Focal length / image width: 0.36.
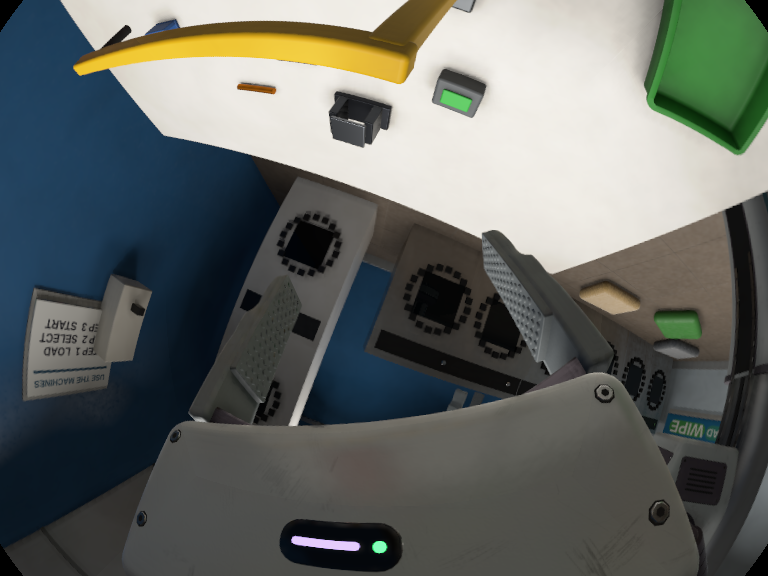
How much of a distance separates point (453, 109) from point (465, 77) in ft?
0.145

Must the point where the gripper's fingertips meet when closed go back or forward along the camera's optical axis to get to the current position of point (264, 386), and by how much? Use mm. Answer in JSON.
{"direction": "back", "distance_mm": 43}

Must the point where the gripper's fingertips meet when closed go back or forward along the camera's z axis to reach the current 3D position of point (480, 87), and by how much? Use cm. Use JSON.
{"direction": "forward", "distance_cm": 9.7}

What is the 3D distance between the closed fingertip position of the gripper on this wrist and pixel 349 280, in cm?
239.4

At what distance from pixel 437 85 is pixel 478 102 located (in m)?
0.050

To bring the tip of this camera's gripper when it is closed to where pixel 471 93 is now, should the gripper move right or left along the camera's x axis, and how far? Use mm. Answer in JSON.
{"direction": "right", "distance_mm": 96}

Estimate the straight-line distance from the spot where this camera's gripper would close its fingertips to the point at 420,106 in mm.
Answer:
302

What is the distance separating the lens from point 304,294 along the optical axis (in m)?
2.131

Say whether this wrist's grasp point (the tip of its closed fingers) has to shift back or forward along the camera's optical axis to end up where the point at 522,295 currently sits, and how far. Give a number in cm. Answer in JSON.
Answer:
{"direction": "back", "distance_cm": 5.5}

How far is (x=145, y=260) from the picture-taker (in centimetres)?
137.2

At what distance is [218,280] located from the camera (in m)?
2.462

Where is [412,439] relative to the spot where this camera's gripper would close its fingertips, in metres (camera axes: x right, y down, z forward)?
(0.004, 0.034, -0.104)

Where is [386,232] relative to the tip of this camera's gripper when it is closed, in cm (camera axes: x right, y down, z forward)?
(2.5, -56.8, 270.8)

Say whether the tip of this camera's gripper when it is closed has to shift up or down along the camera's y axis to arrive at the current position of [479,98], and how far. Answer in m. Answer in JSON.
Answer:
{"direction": "up", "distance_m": 0.202}

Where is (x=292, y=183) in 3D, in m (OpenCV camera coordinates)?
(-0.884, -1.010, 2.461)

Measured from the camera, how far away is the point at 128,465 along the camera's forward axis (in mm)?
1362

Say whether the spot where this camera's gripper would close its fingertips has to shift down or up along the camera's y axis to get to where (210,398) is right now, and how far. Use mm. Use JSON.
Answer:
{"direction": "down", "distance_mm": 46}

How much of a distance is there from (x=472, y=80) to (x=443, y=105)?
4.8 centimetres

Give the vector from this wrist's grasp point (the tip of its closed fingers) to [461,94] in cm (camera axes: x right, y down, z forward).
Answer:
(8.6, -20.8, 10.5)

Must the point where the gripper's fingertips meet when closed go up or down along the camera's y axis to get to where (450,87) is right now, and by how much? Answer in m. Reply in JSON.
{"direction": "up", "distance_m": 0.214}
